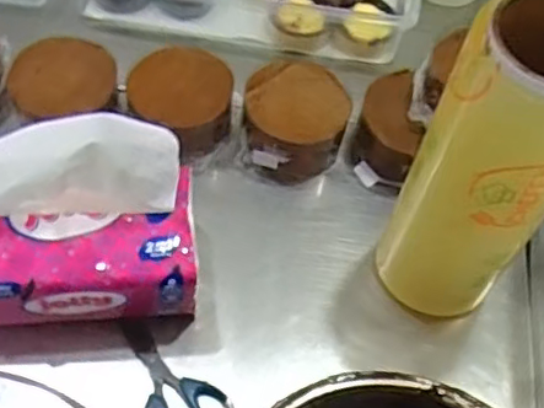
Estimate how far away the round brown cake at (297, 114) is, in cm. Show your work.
Endpoints: (295, 60), (295, 184)
Actual size ≈ 11.7 cm
Apparent size = 184 - 60 = 124 px
Focal length ≈ 740 px
Distance = focal length * actual size / apparent size = 740 * 11.7 / 124 = 69.8 cm
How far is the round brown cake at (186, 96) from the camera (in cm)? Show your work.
Endpoints: (185, 46), (185, 161)
Actual size ≈ 10.8 cm
Apparent size = 161 - 46 = 115 px
Distance = focal length * actual size / apparent size = 740 * 10.8 / 115 = 69.5 cm
